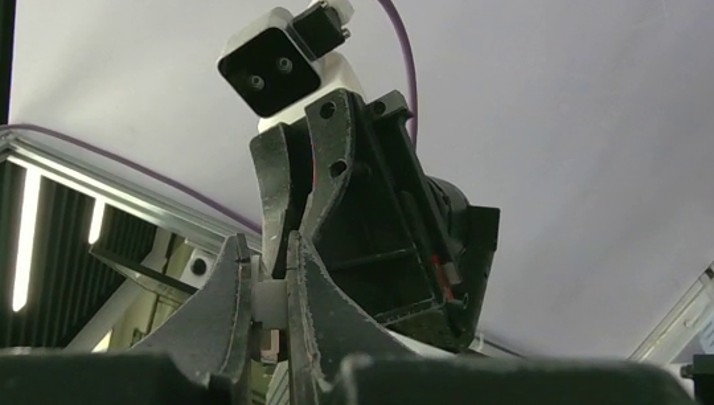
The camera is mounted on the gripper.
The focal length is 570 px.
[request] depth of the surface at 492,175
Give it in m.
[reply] 0.711
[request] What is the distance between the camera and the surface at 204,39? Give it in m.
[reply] 0.682
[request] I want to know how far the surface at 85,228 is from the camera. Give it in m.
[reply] 3.838
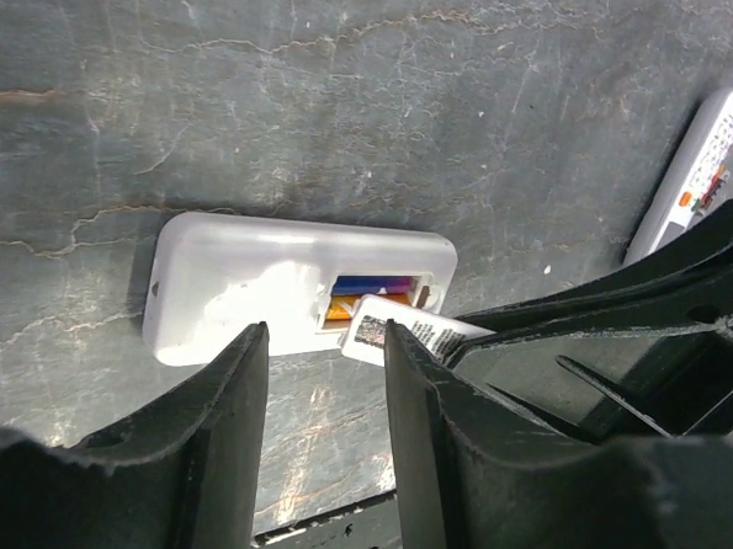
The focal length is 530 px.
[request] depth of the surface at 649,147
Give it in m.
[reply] 0.354
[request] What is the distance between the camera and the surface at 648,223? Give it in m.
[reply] 0.382
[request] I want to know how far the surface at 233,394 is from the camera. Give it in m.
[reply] 0.094
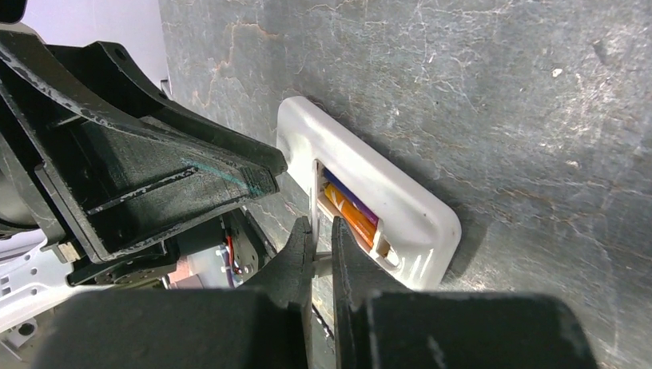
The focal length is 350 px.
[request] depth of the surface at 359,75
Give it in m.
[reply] 0.164
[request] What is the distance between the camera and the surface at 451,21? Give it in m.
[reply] 0.118
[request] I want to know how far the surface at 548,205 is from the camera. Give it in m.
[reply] 0.106
